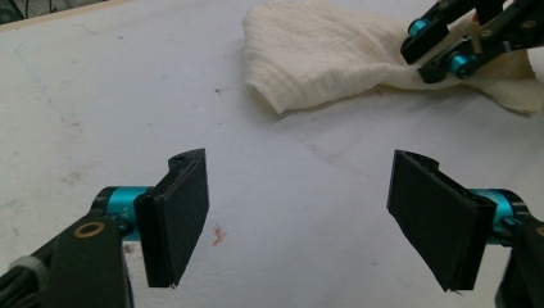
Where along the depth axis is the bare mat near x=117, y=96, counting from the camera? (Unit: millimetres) Estimated at 240 millimetres.
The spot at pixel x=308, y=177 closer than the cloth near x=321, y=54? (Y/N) Y
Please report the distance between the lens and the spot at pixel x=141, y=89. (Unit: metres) Somewhere near 0.248 metres.
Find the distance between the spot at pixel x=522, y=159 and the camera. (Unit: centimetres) Approximately 20.6 centimetres.
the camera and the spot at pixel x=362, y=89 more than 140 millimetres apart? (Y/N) Y
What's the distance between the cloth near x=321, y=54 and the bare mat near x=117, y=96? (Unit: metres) Just about 0.182 metres.
